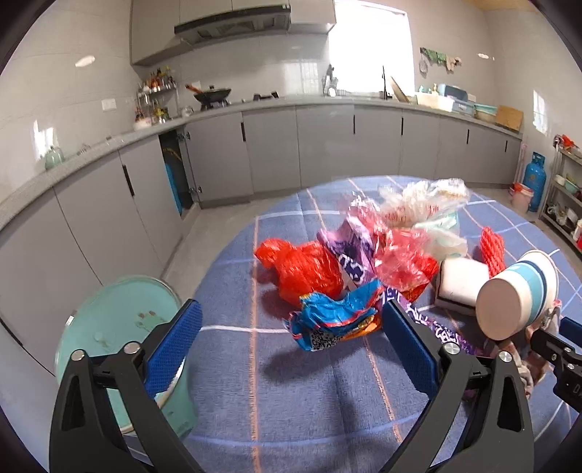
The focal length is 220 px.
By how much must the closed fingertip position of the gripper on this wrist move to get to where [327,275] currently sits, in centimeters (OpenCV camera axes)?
(2.9, -0.6, 4.2)

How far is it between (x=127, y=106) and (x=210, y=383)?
7.057 ft

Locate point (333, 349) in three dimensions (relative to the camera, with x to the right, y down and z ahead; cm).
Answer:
(3.3, 8.6, 15.8)

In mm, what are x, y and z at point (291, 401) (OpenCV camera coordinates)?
(0, 107, 120)

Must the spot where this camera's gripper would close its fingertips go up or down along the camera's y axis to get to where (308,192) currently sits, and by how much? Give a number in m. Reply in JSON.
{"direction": "up", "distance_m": 0.116}

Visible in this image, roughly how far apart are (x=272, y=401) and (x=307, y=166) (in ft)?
5.604

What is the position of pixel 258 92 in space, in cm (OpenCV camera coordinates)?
(-30.5, -137.7, 176.9)

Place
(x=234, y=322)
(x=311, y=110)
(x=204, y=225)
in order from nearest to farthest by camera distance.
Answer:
(x=234, y=322) < (x=311, y=110) < (x=204, y=225)

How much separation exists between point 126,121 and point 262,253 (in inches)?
78.47

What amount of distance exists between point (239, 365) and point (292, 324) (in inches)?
2.48

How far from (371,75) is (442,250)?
2349 millimetres

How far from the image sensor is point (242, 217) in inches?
64.24

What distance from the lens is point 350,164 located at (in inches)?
66.59

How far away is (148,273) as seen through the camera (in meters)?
0.918

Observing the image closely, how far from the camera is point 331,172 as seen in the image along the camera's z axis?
5.652 ft

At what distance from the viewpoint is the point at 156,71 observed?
1.423 metres

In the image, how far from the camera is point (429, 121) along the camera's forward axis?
1474 millimetres

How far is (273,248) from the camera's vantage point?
0.216 m

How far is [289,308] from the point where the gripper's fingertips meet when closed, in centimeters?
6.7

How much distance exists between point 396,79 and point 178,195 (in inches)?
95.75

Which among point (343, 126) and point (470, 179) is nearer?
point (343, 126)

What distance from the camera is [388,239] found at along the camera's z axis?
0.160 metres

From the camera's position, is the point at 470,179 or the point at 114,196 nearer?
the point at 114,196

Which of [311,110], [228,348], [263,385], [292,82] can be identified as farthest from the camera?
[292,82]

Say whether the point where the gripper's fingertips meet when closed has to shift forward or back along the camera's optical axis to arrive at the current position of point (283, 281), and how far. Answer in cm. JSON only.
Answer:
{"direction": "forward", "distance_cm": 4.4}

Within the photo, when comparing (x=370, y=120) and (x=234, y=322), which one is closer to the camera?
(x=234, y=322)

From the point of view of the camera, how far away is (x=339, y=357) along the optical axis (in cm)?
15.1
